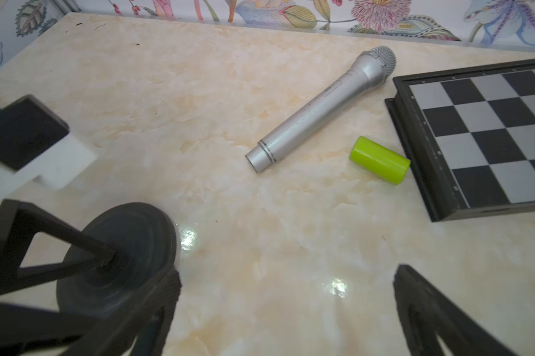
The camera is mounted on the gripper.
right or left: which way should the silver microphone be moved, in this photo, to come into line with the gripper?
left
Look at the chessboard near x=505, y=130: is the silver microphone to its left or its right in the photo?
left
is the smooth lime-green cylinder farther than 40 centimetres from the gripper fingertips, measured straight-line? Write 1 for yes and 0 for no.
0
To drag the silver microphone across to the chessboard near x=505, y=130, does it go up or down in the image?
down
